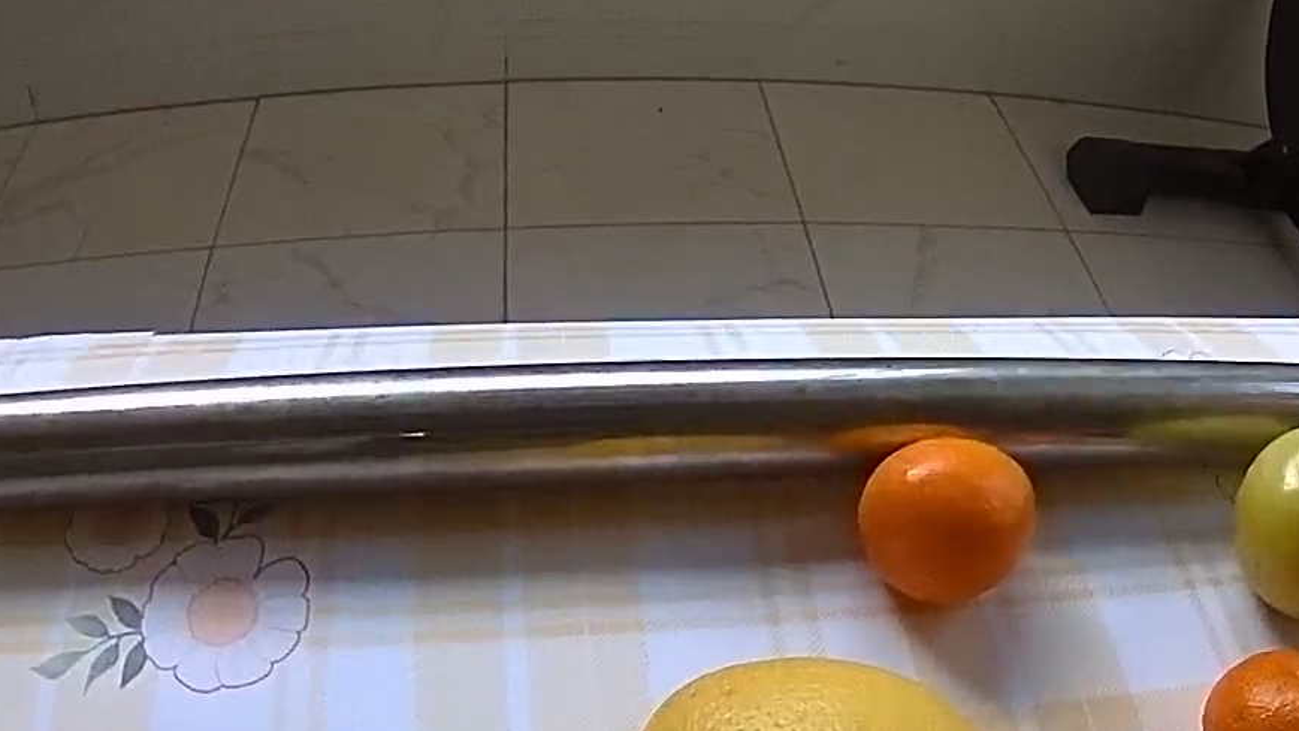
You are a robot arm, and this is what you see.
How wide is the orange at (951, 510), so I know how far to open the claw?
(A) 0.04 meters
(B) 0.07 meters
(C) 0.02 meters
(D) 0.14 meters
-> (A) 0.04 meters
